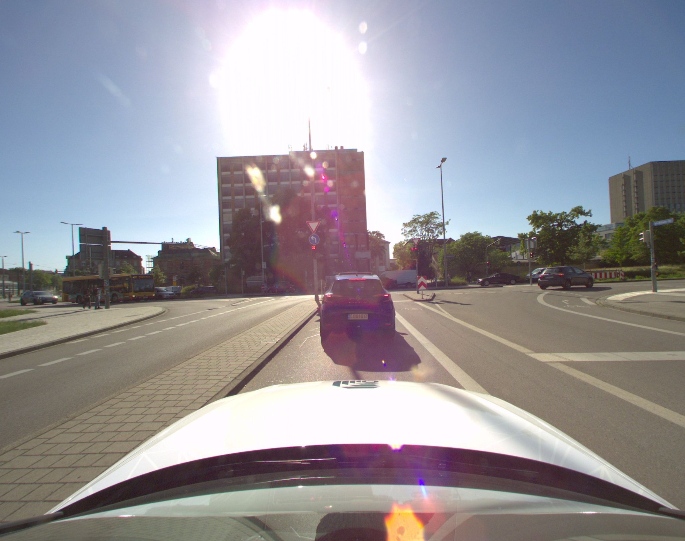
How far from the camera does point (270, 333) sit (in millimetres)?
6954

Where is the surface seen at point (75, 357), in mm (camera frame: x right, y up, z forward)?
(-5767, -1871, 6270)

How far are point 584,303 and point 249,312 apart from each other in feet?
49.2

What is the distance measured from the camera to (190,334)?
829cm

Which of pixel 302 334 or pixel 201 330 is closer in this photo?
pixel 302 334

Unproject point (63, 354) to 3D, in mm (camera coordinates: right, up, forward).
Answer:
(-6474, -1930, 6726)

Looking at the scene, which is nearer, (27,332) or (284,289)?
(27,332)

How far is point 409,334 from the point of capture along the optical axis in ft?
22.9

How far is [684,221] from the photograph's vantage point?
51.4 meters

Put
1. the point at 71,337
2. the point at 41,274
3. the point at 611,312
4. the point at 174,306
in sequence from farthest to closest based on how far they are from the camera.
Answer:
the point at 41,274, the point at 174,306, the point at 611,312, the point at 71,337

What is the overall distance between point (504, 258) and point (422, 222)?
81.5 ft

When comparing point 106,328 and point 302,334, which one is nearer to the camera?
point 302,334

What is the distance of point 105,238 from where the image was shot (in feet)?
72.6

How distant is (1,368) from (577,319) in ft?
47.6

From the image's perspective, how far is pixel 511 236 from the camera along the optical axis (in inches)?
2806

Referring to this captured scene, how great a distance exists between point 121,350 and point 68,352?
1.61 metres

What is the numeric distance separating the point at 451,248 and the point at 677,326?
1603 inches

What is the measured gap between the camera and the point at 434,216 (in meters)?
66.7

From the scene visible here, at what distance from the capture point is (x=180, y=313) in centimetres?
1495

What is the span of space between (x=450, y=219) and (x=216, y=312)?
65725 mm

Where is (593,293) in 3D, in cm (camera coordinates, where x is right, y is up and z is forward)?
(1360, -123, 1474)

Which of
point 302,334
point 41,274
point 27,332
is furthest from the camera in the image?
point 41,274

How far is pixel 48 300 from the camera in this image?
37354mm
